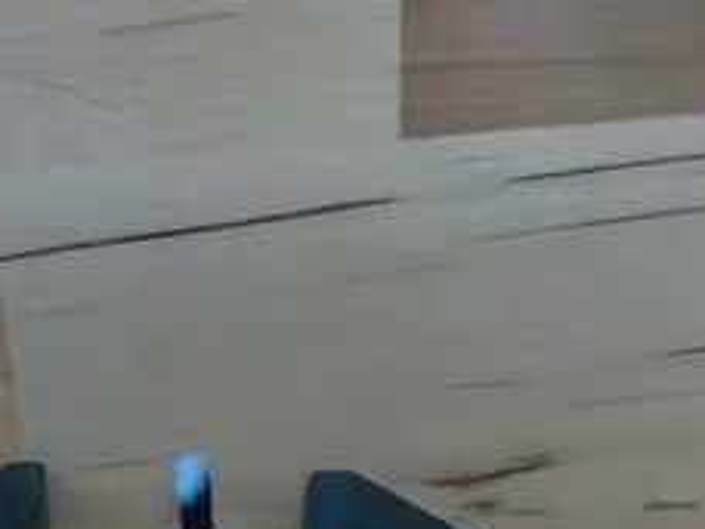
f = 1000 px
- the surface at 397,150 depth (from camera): 10.2 cm
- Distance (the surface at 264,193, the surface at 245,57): 1.3 cm
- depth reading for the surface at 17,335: 9.9 cm
